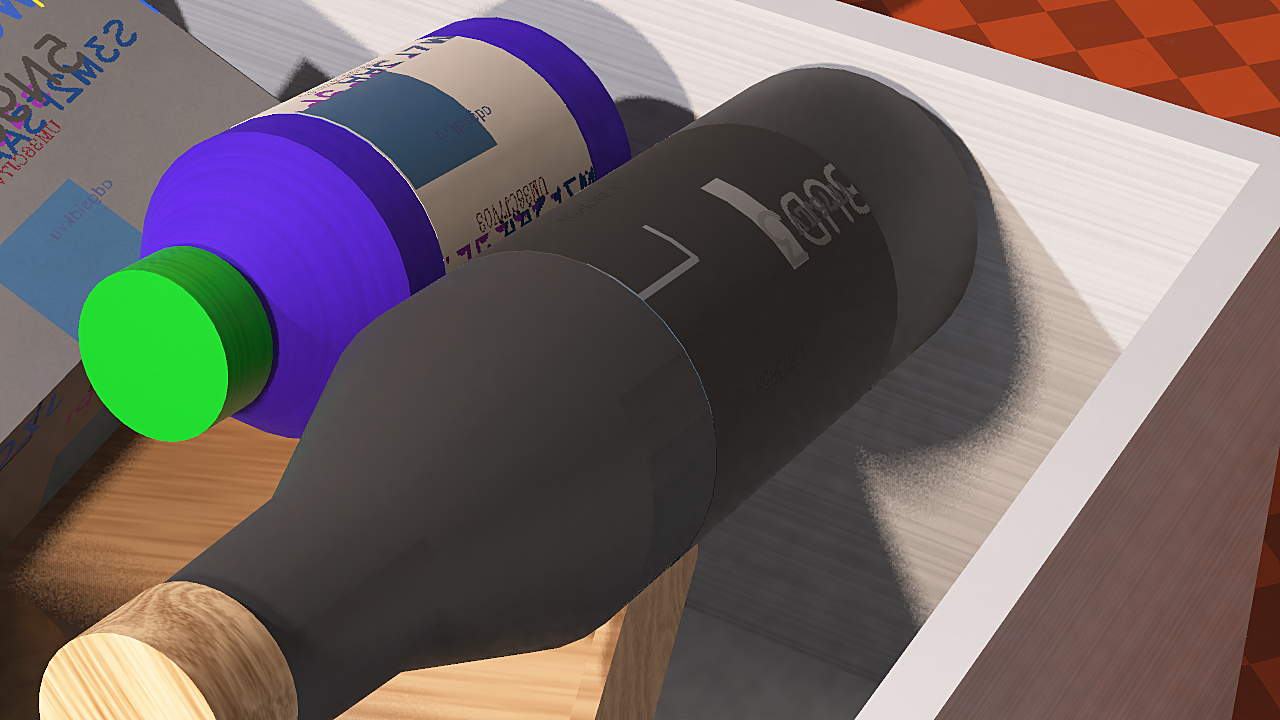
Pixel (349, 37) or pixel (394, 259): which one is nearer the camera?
Looks like pixel (394, 259).

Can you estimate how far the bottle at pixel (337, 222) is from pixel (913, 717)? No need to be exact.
It's about 0.14 m.

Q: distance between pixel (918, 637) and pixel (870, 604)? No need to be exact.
It's about 0.21 m.

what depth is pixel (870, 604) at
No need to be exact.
I'd say 0.67 m.

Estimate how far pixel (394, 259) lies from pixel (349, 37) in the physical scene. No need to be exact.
approx 0.15 m

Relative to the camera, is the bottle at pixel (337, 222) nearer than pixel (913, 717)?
nope

